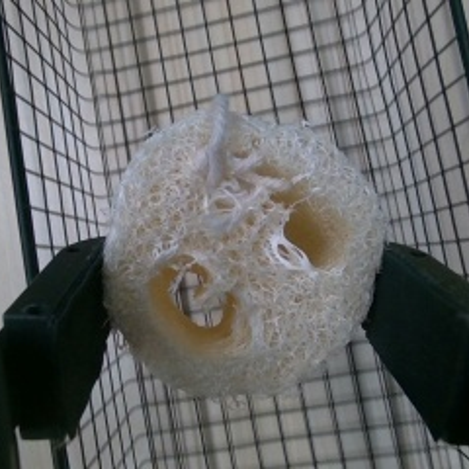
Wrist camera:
Between the basket and the pale loofah, the one lying at greater depth is the basket.
In reality, the pale loofah is 56 mm wide.
